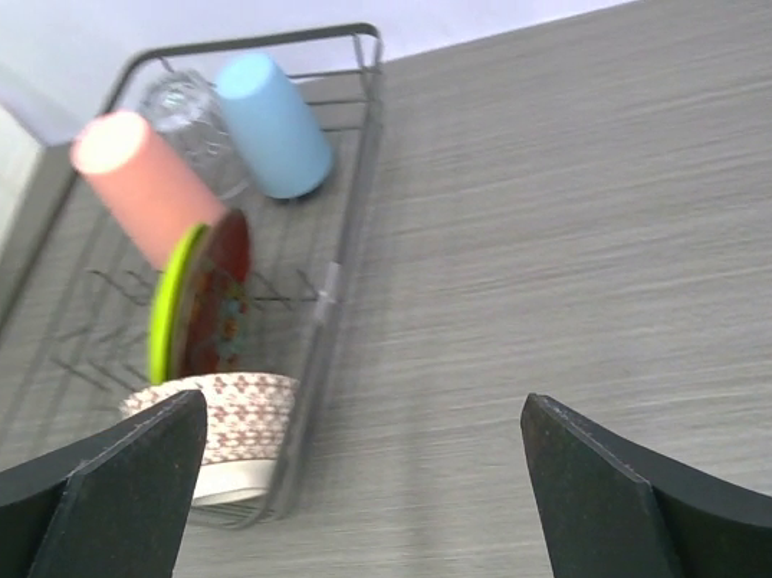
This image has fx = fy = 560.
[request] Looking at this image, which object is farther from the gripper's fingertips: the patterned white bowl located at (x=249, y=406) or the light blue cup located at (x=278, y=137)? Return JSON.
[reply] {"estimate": "light blue cup"}
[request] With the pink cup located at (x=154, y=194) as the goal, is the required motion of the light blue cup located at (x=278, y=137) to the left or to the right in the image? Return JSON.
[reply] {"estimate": "left"}
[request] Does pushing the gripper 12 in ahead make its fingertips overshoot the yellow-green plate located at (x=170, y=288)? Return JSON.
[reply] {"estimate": true}
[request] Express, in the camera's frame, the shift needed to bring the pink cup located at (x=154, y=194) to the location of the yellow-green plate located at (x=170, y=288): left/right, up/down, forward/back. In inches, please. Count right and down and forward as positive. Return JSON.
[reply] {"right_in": 1.6, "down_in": 3.1, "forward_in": -3.1}
